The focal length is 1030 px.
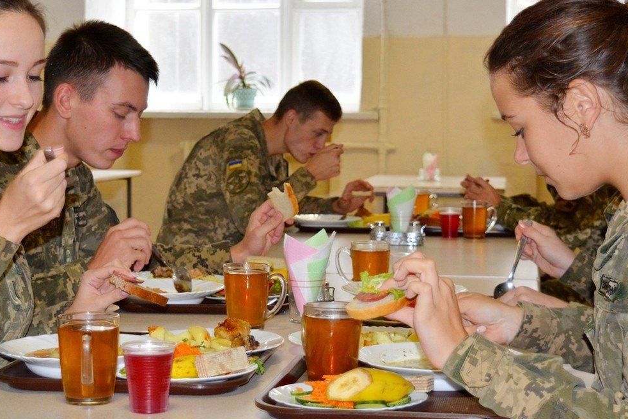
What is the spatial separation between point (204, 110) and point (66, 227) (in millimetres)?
4678

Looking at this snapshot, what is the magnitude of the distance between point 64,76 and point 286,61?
460 centimetres

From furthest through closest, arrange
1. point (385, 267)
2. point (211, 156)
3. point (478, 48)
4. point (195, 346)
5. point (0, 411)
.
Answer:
point (478, 48)
point (211, 156)
point (385, 267)
point (195, 346)
point (0, 411)

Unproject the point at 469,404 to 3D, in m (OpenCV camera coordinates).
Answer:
(0.21, 0.26, 1.38)

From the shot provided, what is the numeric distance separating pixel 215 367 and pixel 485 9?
5.73 metres

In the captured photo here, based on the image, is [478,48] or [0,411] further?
[478,48]

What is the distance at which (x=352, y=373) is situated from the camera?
136 centimetres

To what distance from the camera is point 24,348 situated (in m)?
1.62

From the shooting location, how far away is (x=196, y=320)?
6.62 ft

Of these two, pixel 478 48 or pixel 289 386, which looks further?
pixel 478 48

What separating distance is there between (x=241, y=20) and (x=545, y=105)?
5950mm

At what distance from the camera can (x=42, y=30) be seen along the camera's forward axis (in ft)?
6.29

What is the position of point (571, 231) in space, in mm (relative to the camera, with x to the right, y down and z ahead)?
(901, 78, 3650)

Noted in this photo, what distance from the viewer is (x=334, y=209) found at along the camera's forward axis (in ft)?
14.2

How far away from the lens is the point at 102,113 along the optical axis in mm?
2633

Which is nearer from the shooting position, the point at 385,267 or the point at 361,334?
the point at 361,334

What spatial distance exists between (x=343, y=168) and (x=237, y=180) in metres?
3.52

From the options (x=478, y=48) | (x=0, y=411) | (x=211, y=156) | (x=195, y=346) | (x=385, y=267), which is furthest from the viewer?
(x=478, y=48)

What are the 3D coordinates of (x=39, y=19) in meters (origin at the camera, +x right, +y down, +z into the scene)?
(-0.52, -0.36, 1.93)

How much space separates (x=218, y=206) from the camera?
11.9 feet

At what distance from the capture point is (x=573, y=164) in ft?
4.96

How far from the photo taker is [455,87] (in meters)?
6.88

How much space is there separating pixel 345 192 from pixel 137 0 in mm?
3642
